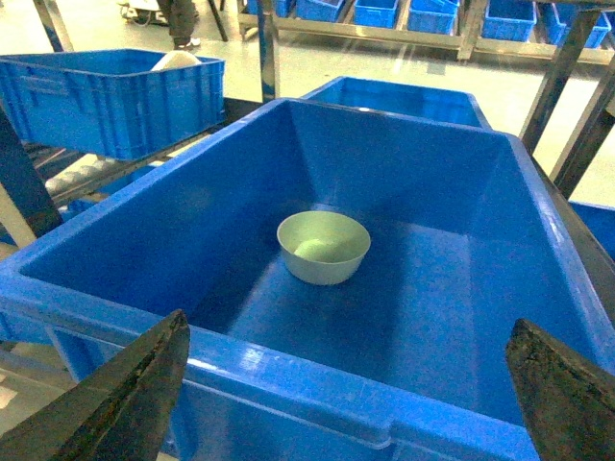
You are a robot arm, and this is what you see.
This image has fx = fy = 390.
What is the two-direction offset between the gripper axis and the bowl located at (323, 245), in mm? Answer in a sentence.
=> To line the gripper up with the bowl located at (323, 245) in its own frame, it should move 3 mm to the left and 214 mm down.
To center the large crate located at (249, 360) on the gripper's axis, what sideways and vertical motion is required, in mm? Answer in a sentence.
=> In the gripper frame, pointing the fingers straight at the large crate located at (249, 360) calls for a shift of 40 mm to the left and 68 mm down.
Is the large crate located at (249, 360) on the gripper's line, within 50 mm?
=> no
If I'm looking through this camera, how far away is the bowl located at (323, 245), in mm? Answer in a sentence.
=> The bowl located at (323, 245) appears at a camera distance of 550 mm.
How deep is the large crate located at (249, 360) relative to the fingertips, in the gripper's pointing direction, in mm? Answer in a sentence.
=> Only counting the approach direction, the large crate located at (249, 360) is forward of the fingertip plane by 49 mm.
